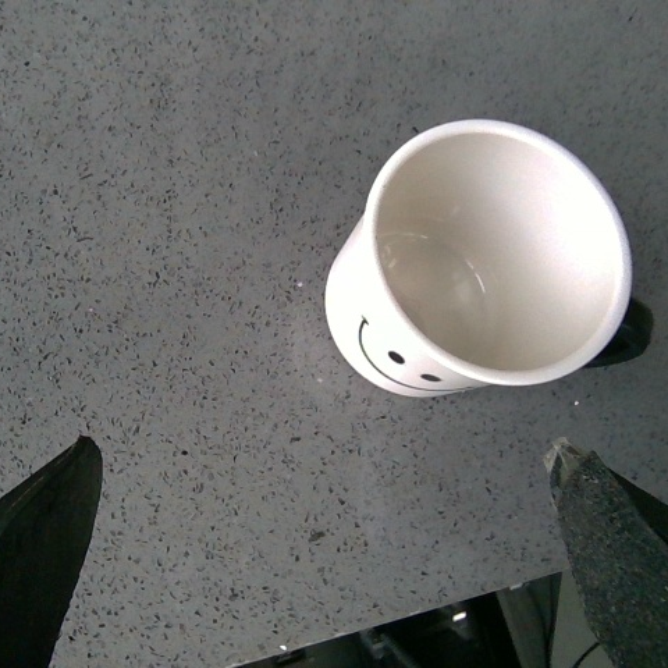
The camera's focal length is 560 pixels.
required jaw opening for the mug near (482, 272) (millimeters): 113
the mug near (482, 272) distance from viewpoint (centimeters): 27
